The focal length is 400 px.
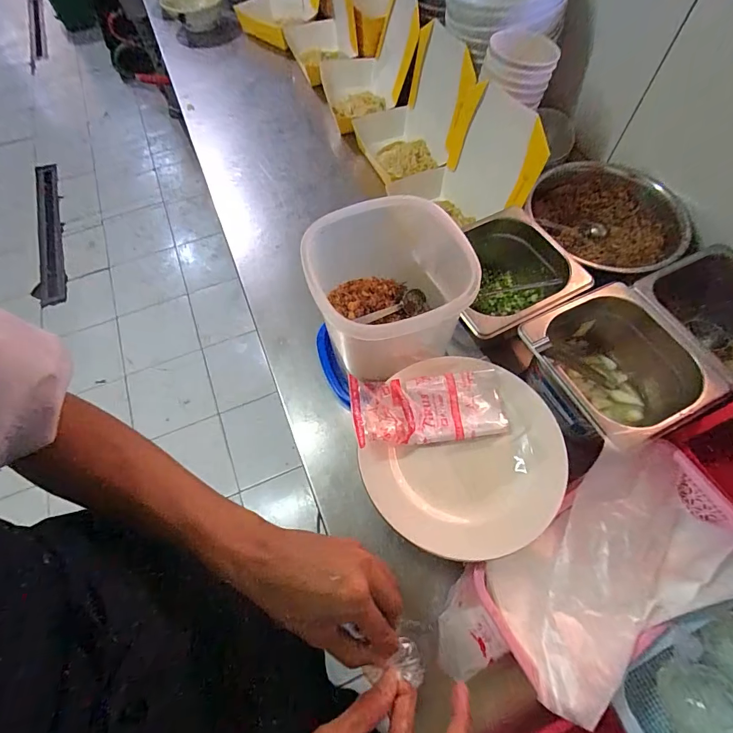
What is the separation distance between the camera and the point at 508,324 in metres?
0.47

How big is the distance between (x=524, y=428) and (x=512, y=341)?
0.12 metres

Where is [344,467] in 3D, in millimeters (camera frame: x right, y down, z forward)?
(-28, 128, 504)

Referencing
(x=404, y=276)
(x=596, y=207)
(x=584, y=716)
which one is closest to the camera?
(x=584, y=716)

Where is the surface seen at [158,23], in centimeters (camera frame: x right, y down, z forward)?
(-54.3, -89.6, 104.2)

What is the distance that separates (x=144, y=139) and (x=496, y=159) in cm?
231.1

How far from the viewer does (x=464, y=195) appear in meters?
0.71

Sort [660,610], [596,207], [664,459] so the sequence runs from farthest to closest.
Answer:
[596,207] > [664,459] > [660,610]

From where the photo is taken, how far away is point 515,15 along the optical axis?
54.5 cm

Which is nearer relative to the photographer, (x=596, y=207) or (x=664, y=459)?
(x=664, y=459)

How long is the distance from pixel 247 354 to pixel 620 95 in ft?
4.24

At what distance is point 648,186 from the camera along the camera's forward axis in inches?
21.44

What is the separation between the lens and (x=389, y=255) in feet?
1.63

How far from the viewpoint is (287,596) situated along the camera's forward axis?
0.954 feet

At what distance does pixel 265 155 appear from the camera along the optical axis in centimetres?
78.4

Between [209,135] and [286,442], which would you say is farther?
[286,442]

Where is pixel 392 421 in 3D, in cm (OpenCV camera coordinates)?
(2.5, 5.4, 39.2)

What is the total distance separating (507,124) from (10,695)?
0.76 m

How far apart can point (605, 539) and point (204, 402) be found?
1338 mm

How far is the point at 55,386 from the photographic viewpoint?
296 millimetres

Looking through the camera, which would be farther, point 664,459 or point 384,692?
point 664,459

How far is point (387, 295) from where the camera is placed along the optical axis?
52.3 centimetres

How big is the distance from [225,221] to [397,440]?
530mm
